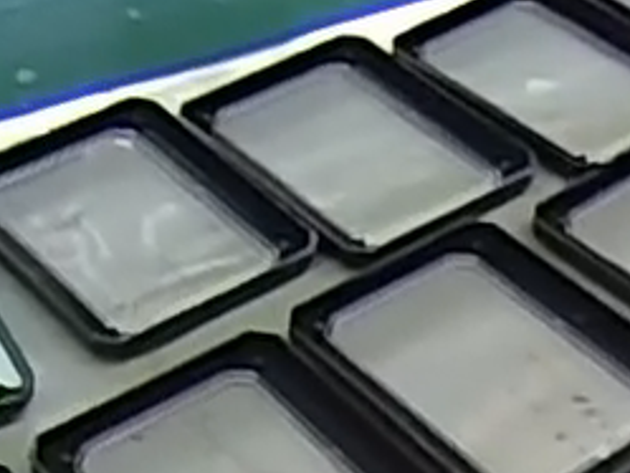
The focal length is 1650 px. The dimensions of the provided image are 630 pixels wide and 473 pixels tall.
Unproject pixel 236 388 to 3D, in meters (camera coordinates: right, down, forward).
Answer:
(-0.018, 0.035, 0.382)

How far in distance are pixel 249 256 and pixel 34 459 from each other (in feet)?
0.283

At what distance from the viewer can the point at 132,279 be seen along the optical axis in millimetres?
416

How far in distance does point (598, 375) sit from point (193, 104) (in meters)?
0.139

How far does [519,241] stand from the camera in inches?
16.79

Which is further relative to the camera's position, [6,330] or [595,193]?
[595,193]

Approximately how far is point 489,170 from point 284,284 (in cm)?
7.5

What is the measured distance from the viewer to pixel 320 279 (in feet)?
1.358

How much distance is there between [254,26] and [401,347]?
0.166 metres

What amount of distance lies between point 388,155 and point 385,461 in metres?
0.116

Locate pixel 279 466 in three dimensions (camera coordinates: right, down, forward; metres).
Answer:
(-0.008, 0.051, 0.367)

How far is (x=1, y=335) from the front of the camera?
1.277 feet

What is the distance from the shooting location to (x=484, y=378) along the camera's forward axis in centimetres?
39.3

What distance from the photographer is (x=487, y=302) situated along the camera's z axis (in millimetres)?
414

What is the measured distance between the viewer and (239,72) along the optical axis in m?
0.488

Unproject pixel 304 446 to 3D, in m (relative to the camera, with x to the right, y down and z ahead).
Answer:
(-0.002, 0.047, 0.370)

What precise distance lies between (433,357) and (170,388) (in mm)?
64

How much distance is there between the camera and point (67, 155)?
44.4 centimetres

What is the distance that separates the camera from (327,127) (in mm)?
462
